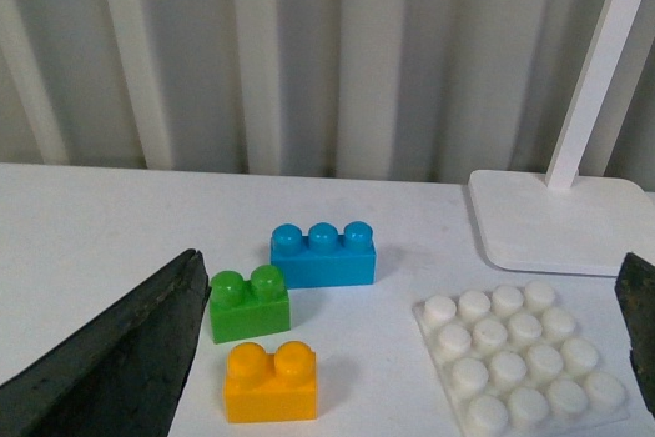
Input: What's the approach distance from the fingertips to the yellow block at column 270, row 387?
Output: 5.6 inches
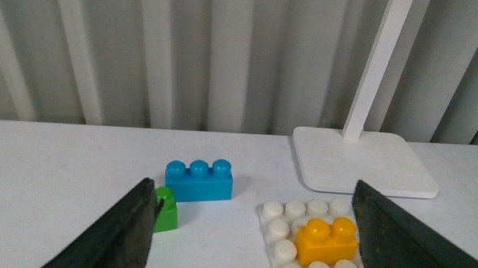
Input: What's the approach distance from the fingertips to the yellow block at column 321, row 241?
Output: 6.5 inches
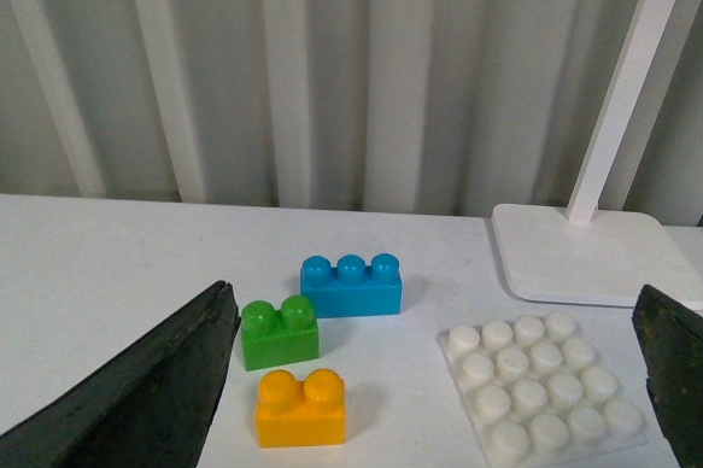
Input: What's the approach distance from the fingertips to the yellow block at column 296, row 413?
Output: 5.6 inches
